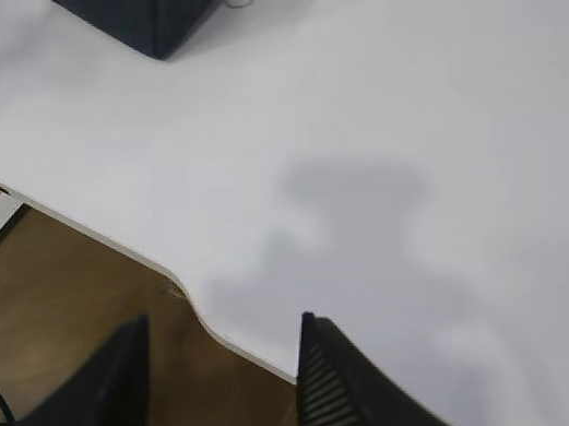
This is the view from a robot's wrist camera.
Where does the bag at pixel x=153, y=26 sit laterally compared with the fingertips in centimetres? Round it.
5 left
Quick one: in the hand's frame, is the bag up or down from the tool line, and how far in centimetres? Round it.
5 up
